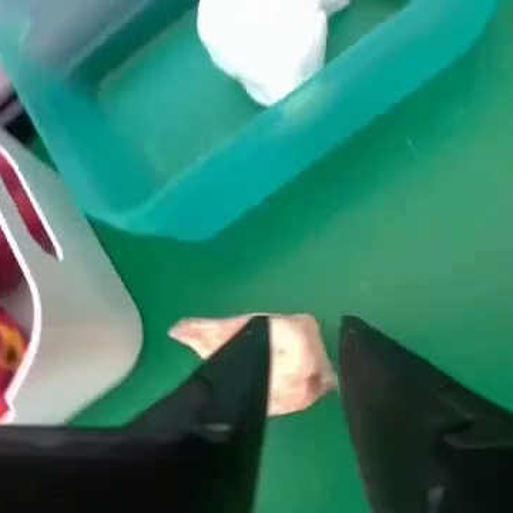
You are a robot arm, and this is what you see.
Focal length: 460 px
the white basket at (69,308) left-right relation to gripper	left
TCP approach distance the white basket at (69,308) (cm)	4.4
